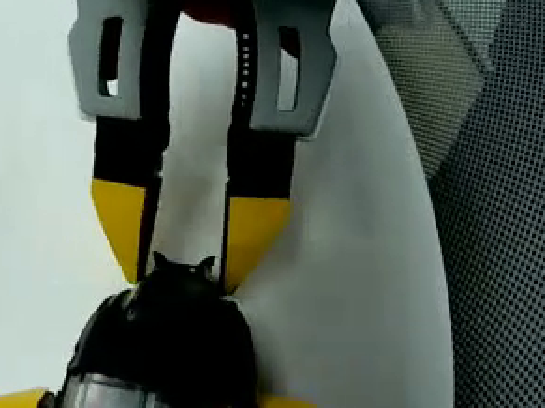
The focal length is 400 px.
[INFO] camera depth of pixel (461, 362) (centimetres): 20.0
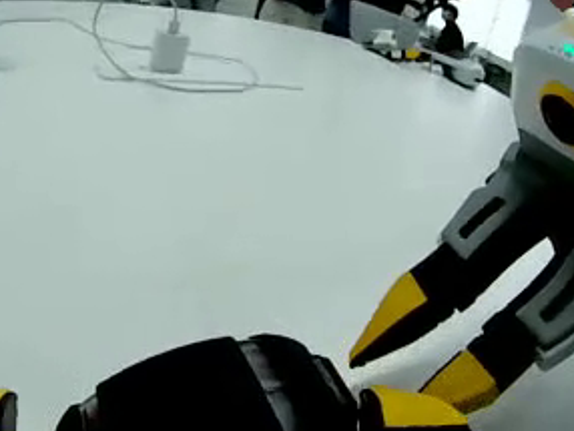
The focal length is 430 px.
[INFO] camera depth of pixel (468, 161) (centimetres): 62.2
